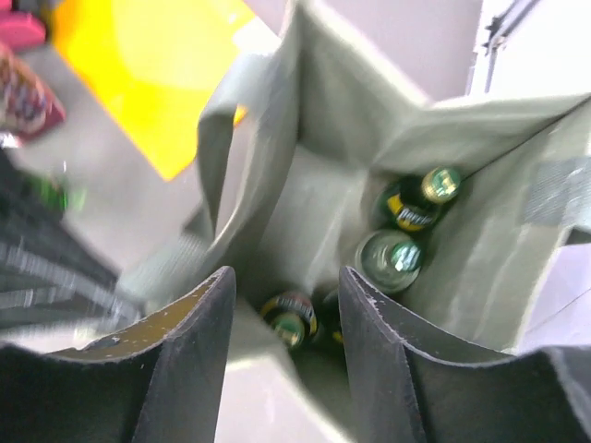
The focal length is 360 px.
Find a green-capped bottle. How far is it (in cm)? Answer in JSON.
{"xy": [288, 313], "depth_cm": 29.6}
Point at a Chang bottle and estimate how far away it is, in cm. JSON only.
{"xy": [411, 202], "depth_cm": 35.0}
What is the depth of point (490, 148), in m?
0.268
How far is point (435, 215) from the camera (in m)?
0.352
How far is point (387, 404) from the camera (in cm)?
7.5
